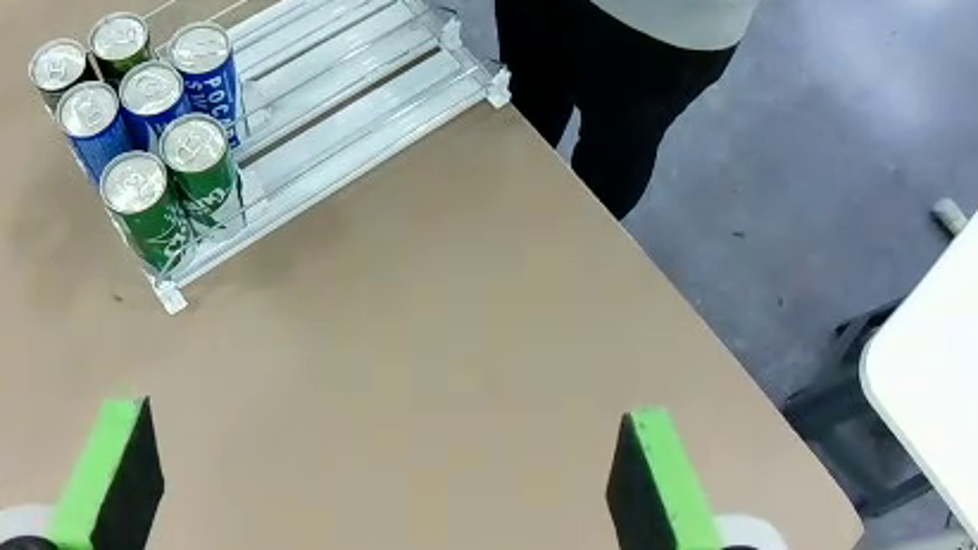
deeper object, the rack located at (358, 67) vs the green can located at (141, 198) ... The rack.
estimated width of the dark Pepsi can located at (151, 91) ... 51 mm.
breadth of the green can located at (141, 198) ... 49 mm.
